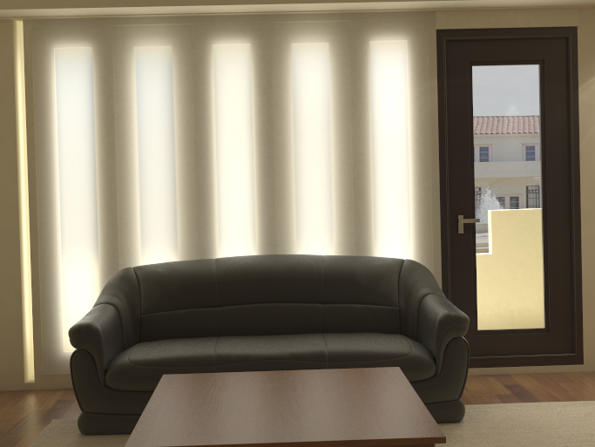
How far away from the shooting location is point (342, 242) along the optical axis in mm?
5473

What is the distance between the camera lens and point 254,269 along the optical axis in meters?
5.09

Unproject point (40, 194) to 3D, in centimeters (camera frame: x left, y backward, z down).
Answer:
(179, -538, -20)

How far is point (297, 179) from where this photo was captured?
543cm

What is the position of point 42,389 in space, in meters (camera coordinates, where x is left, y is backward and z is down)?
(1.80, -5.48, 1.16)

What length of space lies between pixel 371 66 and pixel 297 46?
54 cm

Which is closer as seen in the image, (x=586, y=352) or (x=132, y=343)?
(x=132, y=343)

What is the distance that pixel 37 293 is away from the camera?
544 centimetres

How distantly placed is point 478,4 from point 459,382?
8.38 feet

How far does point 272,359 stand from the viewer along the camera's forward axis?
445 cm

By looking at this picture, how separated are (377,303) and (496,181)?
51.8 inches

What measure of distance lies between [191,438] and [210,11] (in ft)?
10.6

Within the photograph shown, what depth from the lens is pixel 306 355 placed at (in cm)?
447

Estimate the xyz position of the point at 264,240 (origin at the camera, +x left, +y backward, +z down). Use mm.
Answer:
(233, -5451, 121)

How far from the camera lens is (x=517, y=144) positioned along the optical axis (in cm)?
554

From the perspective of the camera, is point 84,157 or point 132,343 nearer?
point 132,343

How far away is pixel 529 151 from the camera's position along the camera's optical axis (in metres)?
5.55

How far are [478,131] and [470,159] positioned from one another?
0.69 ft

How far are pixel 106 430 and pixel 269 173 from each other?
2.02 metres

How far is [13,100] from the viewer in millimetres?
5346
